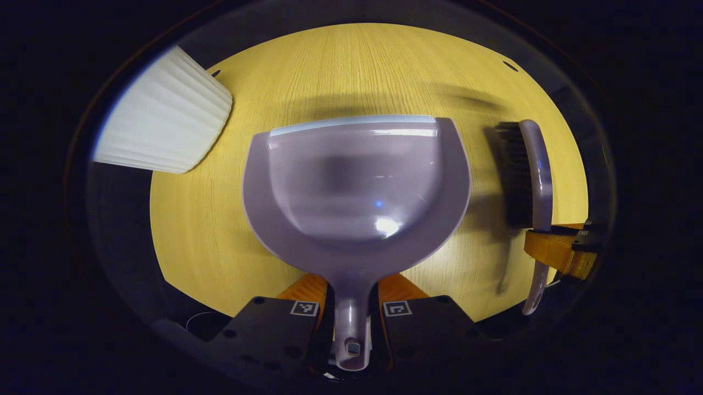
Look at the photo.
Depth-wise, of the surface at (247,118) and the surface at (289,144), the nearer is the surface at (289,144).
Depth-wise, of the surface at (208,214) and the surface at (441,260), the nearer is the surface at (441,260).
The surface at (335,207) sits 15.9 centimeters from the camera.
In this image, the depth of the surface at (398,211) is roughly 15.3 centimeters.
